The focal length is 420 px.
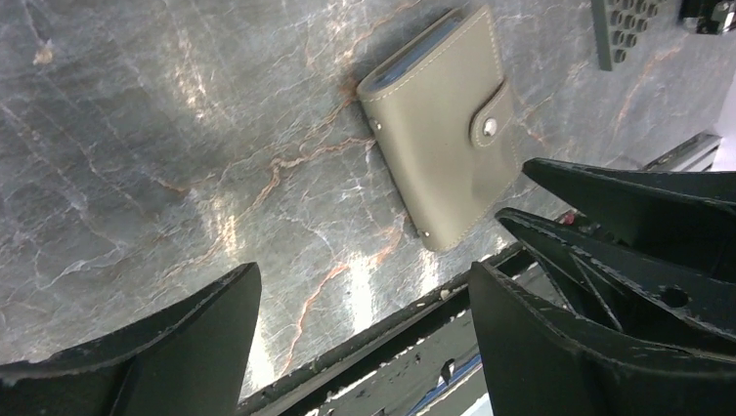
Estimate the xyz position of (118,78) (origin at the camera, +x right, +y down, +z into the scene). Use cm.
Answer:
(-7.5, -3.9, 12.8)

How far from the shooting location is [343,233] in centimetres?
20.7

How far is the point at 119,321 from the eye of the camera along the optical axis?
152 millimetres

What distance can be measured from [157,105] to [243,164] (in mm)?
36

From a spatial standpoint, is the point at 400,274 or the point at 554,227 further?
the point at 400,274

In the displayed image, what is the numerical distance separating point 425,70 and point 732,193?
5.27 inches

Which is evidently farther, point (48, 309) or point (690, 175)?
point (690, 175)

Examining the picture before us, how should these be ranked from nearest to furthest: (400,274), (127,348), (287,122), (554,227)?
(127,348)
(287,122)
(554,227)
(400,274)

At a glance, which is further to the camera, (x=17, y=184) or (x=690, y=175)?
(x=690, y=175)

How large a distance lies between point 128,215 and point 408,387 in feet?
0.728

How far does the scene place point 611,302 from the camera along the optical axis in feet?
0.637

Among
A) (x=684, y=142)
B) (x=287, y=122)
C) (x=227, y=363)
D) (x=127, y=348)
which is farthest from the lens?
(x=684, y=142)

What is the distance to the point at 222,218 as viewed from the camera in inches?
6.46

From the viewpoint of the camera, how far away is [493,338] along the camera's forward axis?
0.120 meters

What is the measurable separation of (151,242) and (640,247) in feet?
0.757

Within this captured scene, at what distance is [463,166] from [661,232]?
9.9cm

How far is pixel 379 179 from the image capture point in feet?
0.690

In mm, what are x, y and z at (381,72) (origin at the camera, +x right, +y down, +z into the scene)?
(6, -58, 183)

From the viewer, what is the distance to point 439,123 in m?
0.196

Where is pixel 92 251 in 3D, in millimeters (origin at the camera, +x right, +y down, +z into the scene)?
(-91, 14, 139)

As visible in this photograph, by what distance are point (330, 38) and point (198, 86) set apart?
56 mm

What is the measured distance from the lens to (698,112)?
514mm

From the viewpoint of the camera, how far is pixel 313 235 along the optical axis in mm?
195
